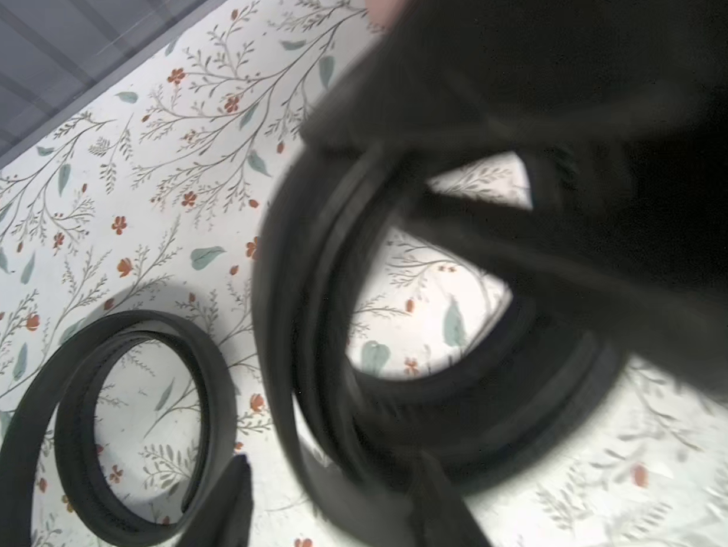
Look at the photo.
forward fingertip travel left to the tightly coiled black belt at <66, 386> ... 0.166 meters
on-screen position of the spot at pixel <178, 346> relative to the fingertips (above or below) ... above
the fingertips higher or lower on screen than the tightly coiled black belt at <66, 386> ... lower
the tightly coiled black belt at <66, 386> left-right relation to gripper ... left
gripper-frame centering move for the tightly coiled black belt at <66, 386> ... left by 0.202 meters, then down by 0.139 meters
